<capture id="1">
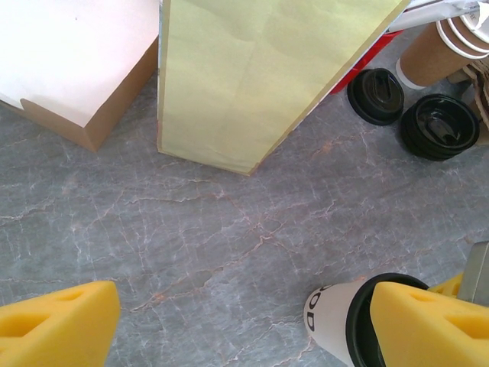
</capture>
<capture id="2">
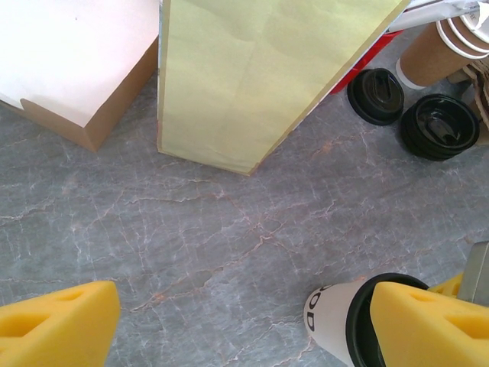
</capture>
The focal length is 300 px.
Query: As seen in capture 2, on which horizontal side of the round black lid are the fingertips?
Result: Left
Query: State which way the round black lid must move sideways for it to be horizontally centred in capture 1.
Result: Left
